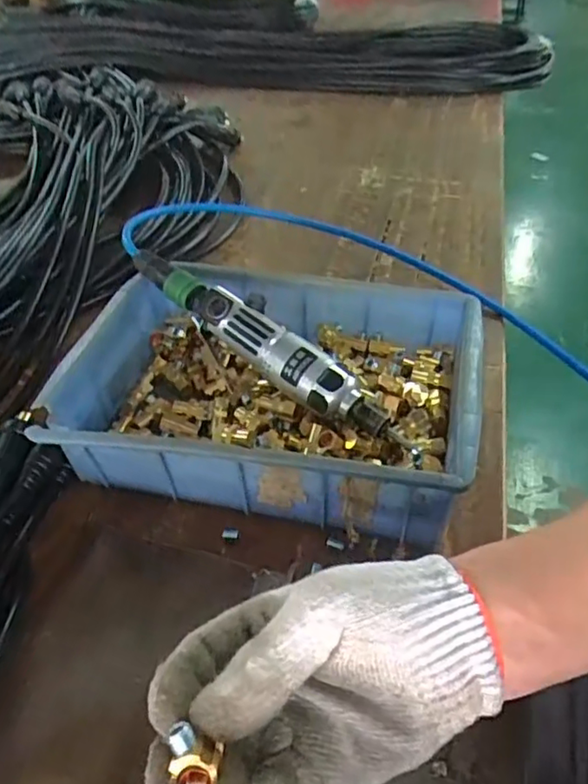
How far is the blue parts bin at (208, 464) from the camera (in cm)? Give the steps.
Endpoints: (46, 381), (477, 464)
Physical size ≈ 33.8 cm
Size in pixels = √((477 − 46)² + (464 − 381)²) = 439 px
Focal length ≈ 600 px
Depth = focal length × physical size / size in pixels = 600 × 33.8 / 439 = 46.2 cm
